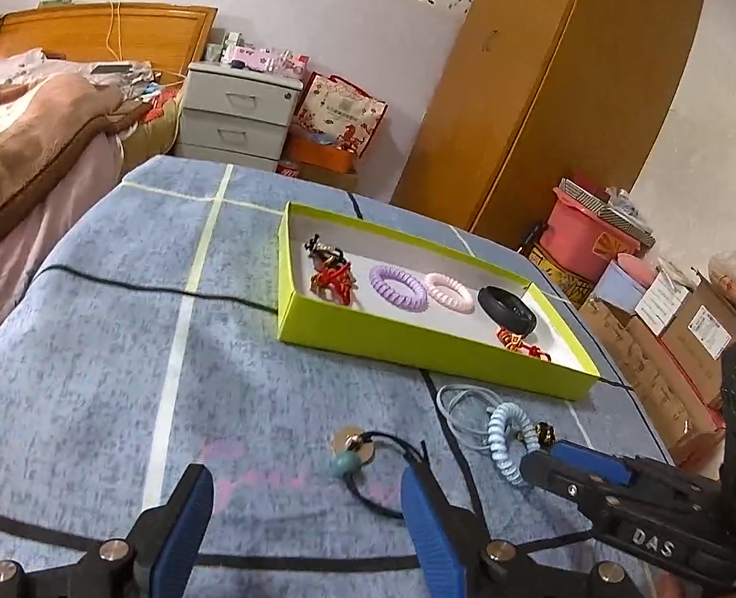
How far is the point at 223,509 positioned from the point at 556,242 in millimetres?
1288

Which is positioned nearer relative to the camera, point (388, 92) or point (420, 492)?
point (420, 492)

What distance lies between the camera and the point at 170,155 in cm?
126.5

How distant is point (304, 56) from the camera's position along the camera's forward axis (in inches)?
59.78

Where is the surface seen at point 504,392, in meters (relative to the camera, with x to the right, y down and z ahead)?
(0.105, 0.066, 0.285)

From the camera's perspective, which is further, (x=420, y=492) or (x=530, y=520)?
(x=530, y=520)

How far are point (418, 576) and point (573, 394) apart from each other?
240 millimetres

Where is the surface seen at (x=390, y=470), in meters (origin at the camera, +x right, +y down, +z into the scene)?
(0.013, 0.084, 0.185)

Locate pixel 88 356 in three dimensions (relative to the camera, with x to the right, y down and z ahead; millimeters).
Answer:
(-136, 24, 161)

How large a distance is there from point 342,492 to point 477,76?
1.610 metres

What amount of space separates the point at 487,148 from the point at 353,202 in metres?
0.936

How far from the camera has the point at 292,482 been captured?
0.157 meters

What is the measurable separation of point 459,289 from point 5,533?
385mm

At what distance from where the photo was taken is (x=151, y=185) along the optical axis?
0.348 metres

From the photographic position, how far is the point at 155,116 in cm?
107.0

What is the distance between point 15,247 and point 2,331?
370mm

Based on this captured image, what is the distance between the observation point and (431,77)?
1.719m

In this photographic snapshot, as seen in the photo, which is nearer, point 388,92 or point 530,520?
point 530,520

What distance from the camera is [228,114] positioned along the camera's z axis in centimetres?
124.0

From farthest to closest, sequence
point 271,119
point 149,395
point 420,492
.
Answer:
point 271,119, point 149,395, point 420,492

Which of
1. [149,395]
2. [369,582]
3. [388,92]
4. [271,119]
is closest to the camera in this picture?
[369,582]

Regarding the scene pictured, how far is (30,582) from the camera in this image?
44 millimetres

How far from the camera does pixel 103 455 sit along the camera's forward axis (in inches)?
5.00
